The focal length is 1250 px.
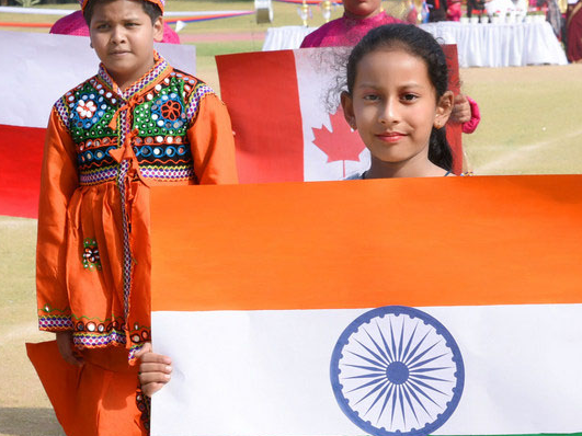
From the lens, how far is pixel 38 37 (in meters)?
4.68

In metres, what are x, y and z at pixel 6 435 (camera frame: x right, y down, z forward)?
(-1.25, 0.96, 5.60)

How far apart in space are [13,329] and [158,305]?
17.5ft

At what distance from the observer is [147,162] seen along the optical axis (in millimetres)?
3671

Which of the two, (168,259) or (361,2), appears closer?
(168,259)

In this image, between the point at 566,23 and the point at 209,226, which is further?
the point at 566,23

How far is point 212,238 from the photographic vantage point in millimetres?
2297

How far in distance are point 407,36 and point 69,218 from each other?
53.9 inches

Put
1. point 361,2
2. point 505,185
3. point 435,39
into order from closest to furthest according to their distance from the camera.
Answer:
1. point 505,185
2. point 435,39
3. point 361,2

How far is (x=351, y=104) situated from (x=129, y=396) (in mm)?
1367

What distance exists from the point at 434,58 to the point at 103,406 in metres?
1.59

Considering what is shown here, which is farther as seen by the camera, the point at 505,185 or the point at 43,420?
the point at 43,420

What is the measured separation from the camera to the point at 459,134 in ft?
12.8

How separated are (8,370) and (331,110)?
2906mm

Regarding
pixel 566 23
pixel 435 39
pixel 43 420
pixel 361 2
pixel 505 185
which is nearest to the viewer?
pixel 505 185

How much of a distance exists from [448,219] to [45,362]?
6.62ft

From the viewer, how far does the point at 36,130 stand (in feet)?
15.8

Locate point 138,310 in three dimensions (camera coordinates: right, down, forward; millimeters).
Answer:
(-430, 263, 3595)

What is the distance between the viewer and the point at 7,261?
9232 millimetres

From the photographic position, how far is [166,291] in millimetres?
2316

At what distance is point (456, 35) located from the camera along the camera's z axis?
2560cm

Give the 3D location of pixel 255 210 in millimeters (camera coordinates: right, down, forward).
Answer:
(-63, -13, 2292)

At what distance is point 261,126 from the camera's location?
4.86 m
